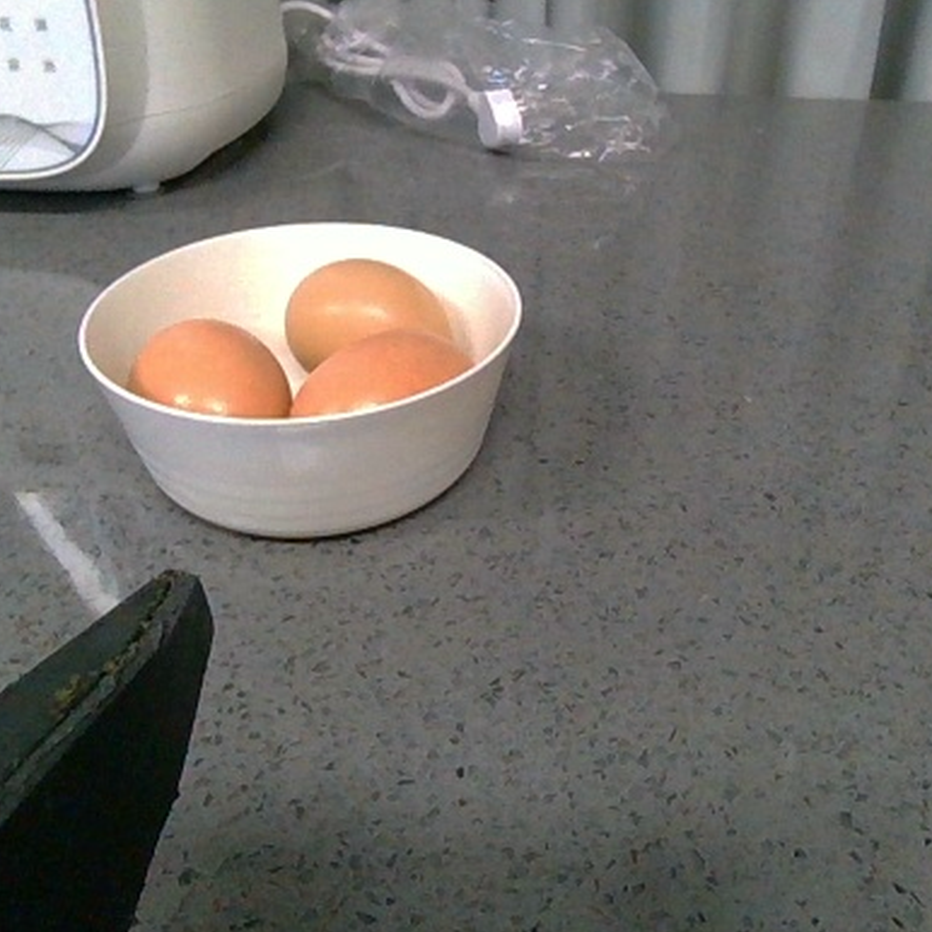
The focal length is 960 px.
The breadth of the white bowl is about 10.2 cm.
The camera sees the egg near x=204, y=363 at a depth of 24.9 cm.
